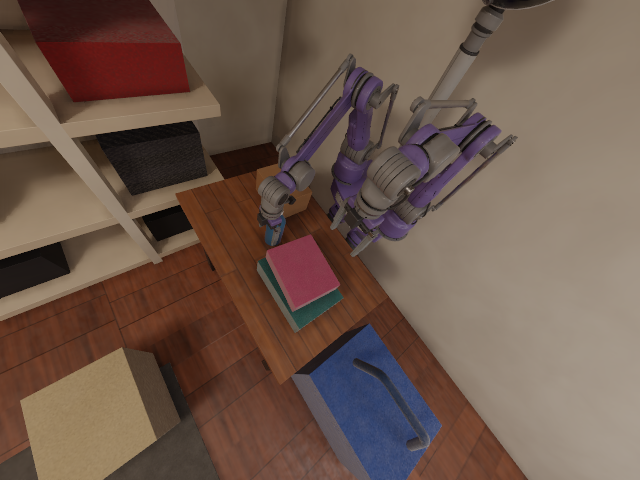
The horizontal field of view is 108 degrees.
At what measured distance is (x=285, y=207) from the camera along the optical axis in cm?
97.6

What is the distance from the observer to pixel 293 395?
1.363 m

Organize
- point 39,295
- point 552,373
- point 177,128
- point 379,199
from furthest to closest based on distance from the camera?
point 39,295, point 552,373, point 177,128, point 379,199

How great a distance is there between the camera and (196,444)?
45.03 inches

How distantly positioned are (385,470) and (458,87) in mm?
1547

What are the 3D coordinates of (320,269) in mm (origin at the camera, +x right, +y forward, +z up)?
(2, 815, -104)

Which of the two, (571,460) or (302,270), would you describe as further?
(571,460)

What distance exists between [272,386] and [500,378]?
1335 mm

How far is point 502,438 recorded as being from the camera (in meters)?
1.522

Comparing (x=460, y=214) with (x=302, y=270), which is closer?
(x=302, y=270)

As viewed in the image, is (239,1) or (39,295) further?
(239,1)

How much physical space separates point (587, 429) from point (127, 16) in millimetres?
2508

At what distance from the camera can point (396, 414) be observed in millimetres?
994

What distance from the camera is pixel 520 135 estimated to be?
0.853 meters

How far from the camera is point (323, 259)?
2.748 ft

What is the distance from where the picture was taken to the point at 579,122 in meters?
0.732

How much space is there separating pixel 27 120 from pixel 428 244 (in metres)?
1.674

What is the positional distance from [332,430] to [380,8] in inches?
76.77

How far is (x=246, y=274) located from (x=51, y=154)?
1153 mm

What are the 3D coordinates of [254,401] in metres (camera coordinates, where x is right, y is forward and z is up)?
(-0.369, 1.300, -0.911)

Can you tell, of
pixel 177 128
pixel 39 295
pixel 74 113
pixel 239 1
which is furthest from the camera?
pixel 239 1

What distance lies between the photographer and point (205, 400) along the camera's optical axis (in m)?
1.244

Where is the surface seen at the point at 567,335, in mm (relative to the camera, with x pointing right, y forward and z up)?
(1067, 994, -412)
